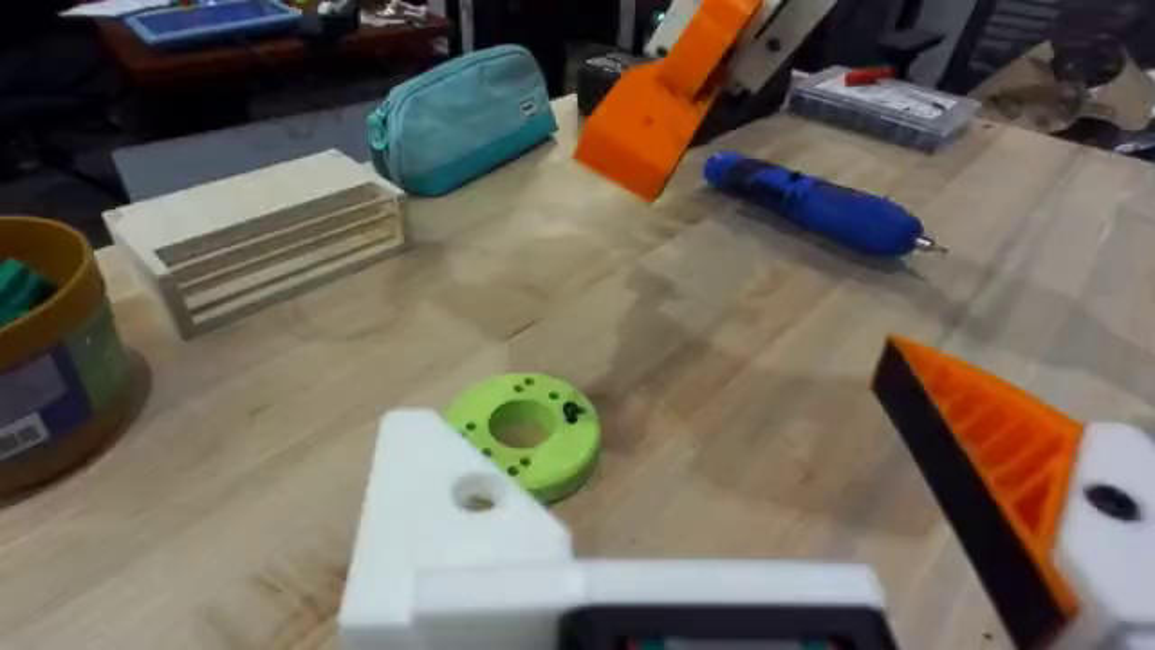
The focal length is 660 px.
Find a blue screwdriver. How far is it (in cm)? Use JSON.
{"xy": [856, 217], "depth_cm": 54.9}
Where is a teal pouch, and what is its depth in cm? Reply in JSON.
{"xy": [462, 118], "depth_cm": 63.1}
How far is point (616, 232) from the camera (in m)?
0.583
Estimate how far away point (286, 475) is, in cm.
35.8
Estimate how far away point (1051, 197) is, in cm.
67.3
